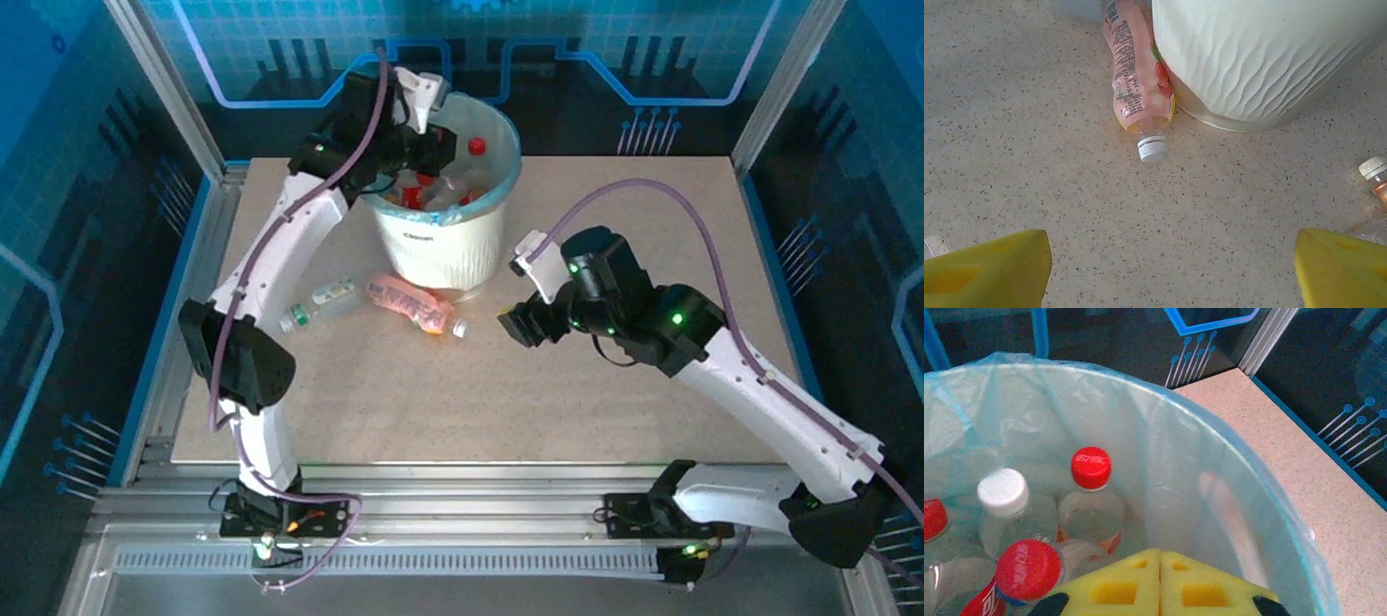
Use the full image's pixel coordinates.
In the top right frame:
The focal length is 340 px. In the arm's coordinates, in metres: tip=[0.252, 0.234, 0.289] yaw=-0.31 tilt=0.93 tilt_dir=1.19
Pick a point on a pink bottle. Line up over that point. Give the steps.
Pink bottle: pixel (1134, 74)
Where the gripper would land: (1147, 276)
Error right in the image ~ -0.019 m
Error up in the image ~ 0.198 m
Image right, in the arm's axes = (cos(yaw), sin(yaw)) = (cos(-0.31), sin(-0.31)) = (0.952, -0.305)
Image up, in the arm's axes = (-sin(yaw), cos(yaw)) = (0.305, 0.952)
Move = error right * image right + error up * image up = -0.019 * (0.952, -0.305) + 0.198 * (0.305, 0.952) = (0.042, 0.194) m
Target = tip + move = (0.252, 0.234) + (0.042, 0.194) = (0.294, 0.428) m
Distance to move = sqrt(0.042**2 + 0.194**2) = 0.198 m
Lined up before moving (within 0.02 m)? 0.198 >= 0.02, so no
